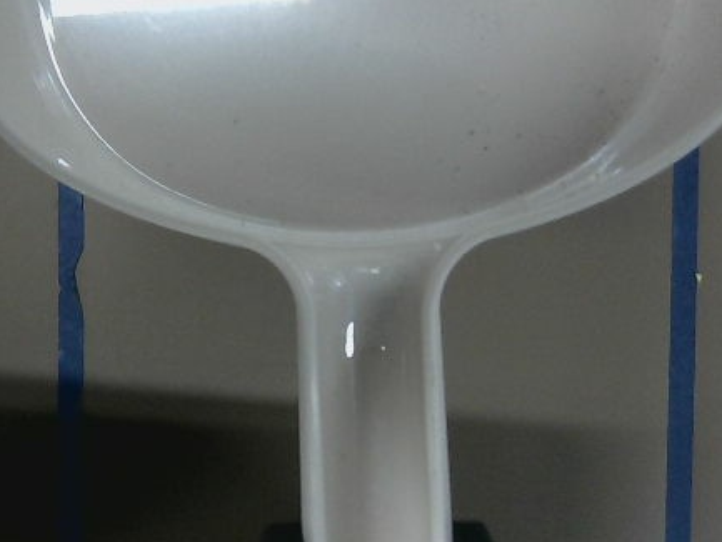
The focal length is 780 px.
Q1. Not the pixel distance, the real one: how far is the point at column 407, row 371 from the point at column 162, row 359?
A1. ~16 cm

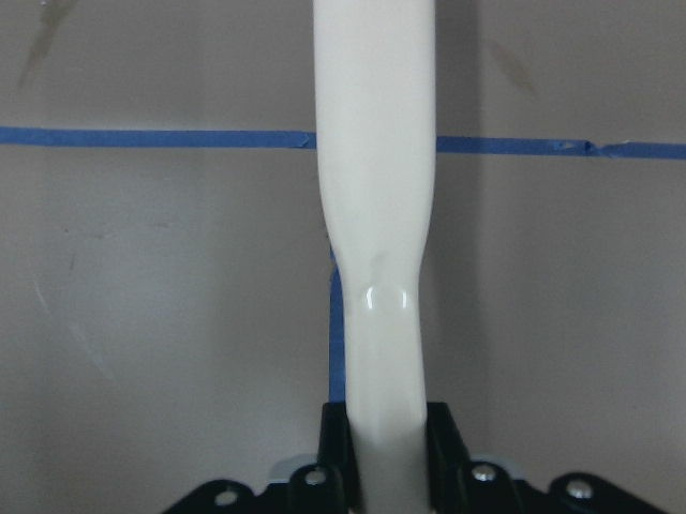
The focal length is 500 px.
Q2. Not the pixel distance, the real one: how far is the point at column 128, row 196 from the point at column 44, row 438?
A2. ~15 cm

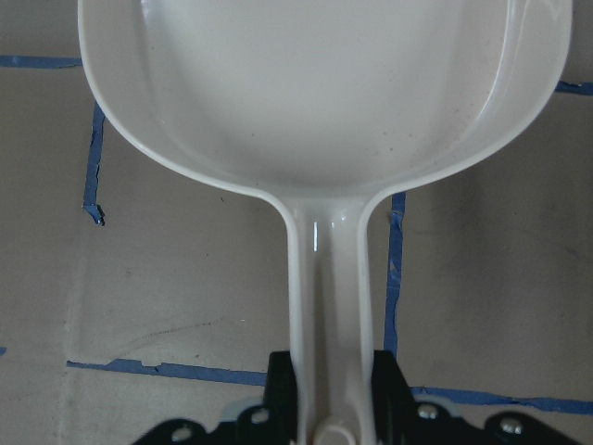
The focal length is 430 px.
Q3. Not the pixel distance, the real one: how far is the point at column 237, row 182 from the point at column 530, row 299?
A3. ~25 cm

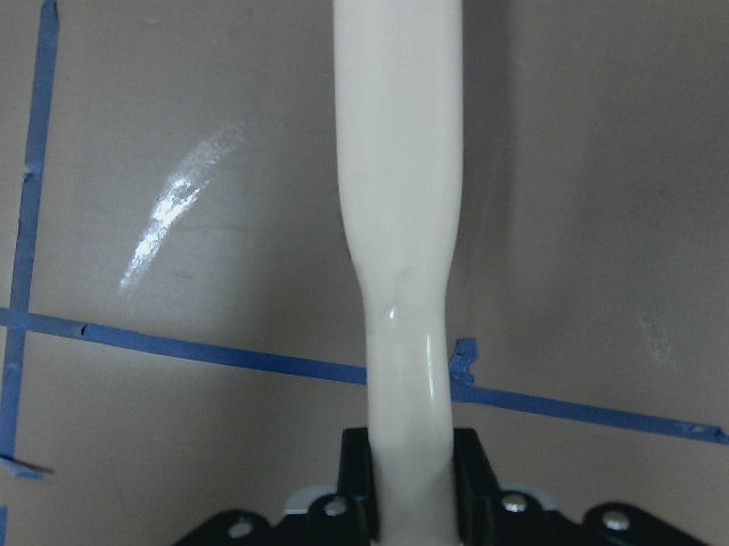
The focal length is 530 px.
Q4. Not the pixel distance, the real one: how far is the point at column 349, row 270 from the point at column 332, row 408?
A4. ~8 cm

